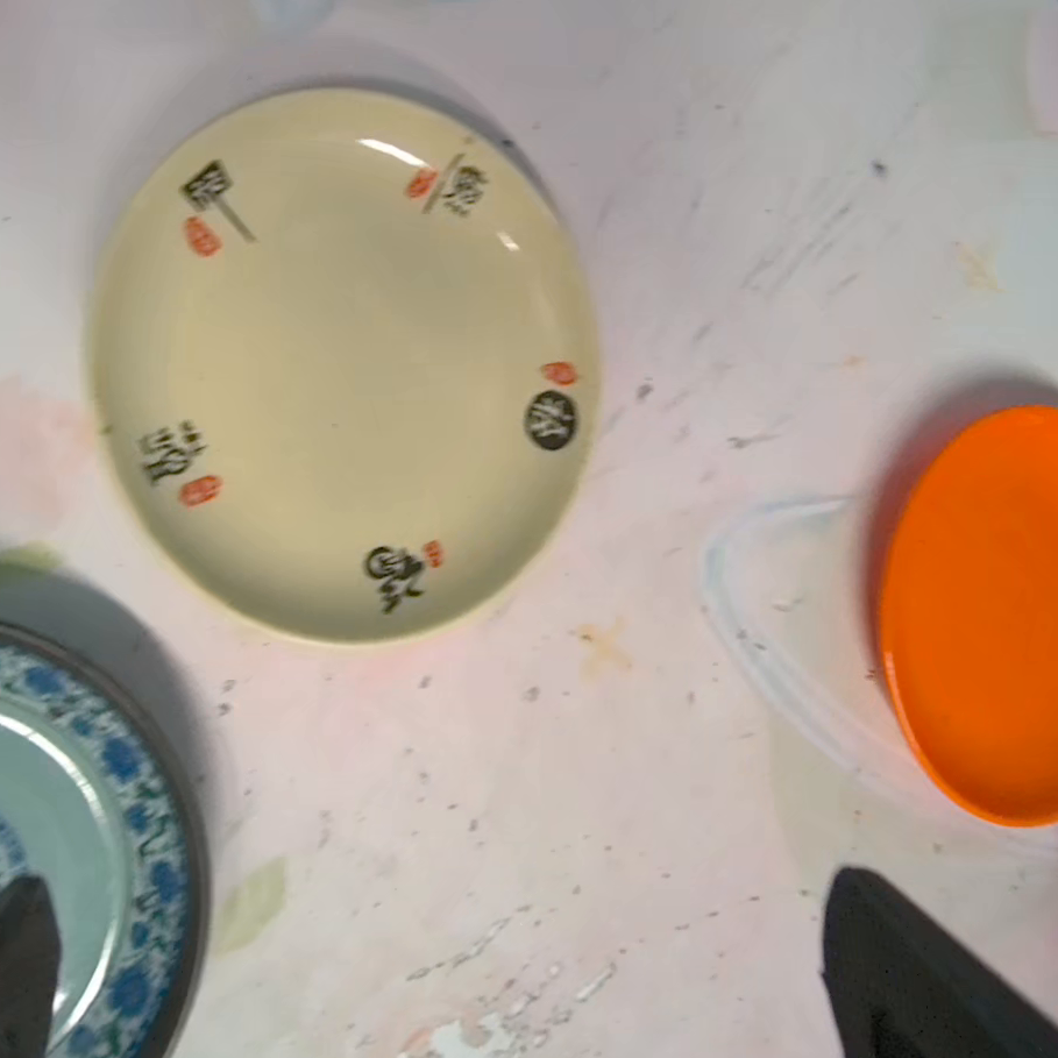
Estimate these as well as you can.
The cream plate — how wide is it in reality, in centimeters? -> Looks like 15.5 centimeters.
